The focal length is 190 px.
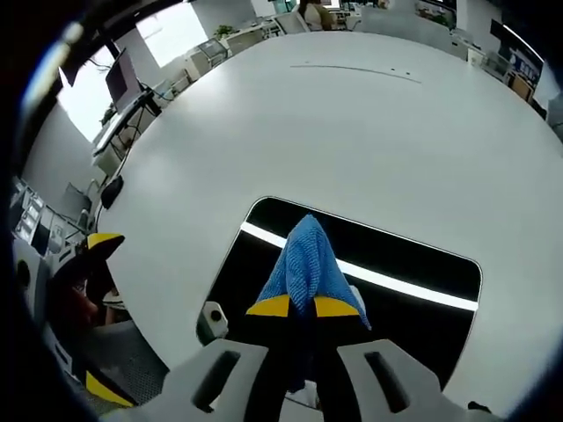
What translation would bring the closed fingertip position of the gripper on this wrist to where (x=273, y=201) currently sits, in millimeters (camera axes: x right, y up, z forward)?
(-29, 67, 45)

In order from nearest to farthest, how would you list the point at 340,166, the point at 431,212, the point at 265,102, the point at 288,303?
the point at 288,303, the point at 431,212, the point at 340,166, the point at 265,102

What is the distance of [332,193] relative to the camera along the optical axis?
16.6 centimetres

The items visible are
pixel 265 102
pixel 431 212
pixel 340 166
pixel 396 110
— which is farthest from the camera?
pixel 265 102

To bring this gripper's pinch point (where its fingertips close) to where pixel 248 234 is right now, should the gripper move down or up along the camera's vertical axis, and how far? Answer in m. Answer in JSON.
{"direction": "up", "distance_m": 0.037}

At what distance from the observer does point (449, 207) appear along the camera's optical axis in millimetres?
131

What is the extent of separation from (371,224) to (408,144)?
0.12 metres

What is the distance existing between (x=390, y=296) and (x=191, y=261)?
186 mm

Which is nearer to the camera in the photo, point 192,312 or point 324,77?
point 192,312

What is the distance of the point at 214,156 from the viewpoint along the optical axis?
0.770ft

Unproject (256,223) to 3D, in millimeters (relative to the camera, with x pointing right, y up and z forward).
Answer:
(-32, -9, 167)

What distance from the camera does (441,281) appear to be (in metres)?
0.10

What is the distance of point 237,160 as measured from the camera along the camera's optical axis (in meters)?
0.22

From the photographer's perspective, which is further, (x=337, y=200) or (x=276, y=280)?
(x=337, y=200)

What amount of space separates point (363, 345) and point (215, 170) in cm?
23.2

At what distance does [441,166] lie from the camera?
0.15 m

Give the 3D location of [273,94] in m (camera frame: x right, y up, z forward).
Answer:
(-0.033, 0.216, 0.283)

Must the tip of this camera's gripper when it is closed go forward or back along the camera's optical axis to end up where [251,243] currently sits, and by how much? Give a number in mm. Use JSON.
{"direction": "forward", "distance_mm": 32}

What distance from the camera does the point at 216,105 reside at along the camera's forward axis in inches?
12.78

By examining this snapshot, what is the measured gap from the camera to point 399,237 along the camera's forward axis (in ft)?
0.43

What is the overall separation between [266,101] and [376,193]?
245mm

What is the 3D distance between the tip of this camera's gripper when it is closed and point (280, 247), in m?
0.04

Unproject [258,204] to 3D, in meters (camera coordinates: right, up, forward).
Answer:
(-0.032, 0.009, 0.176)

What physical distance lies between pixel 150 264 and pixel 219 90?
1.421 ft

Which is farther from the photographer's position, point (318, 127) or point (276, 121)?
point (276, 121)

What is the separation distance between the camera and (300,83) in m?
0.28

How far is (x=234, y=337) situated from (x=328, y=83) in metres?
0.36
